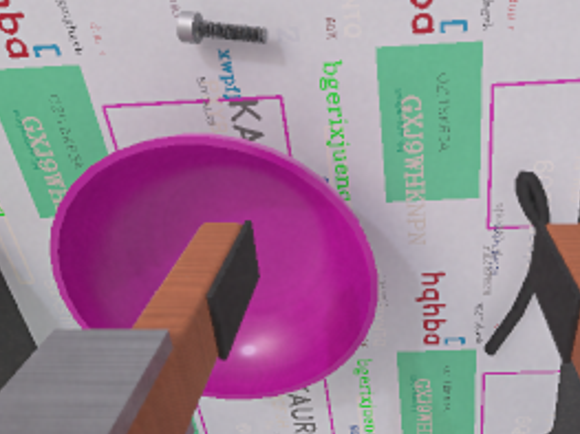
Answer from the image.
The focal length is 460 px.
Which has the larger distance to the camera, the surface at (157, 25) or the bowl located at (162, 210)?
bowl located at (162, 210)

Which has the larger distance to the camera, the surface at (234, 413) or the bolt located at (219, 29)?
surface at (234, 413)

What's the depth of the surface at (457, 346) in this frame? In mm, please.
231

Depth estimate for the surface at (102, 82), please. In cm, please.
19.1

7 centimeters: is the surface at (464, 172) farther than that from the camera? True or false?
true

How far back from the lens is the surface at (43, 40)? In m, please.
0.187

